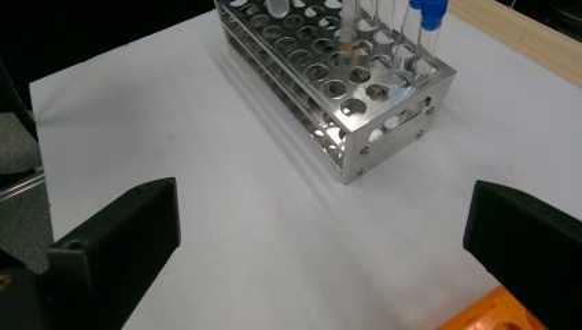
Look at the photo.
which is nearer, the spot at pixel <22, 198> or the metal rack at pixel <330, 76> The metal rack at pixel <330, 76>
For this image, is the camera closer to the spot at pixel <166, 43> or not, when compared with the spot at pixel <265, 194>? Nope
Tell me how far into the scene the spot at pixel <239, 300> sits, measured from the camera. Report lengths in centimetres. 22.3 centimeters
